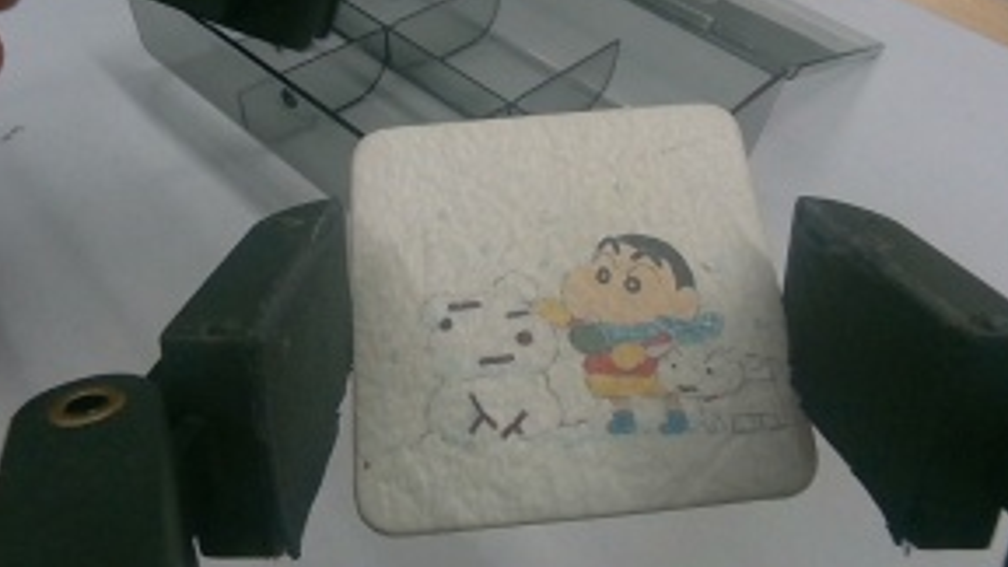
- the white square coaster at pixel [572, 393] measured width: 5 cm
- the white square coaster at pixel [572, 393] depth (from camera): 9 cm
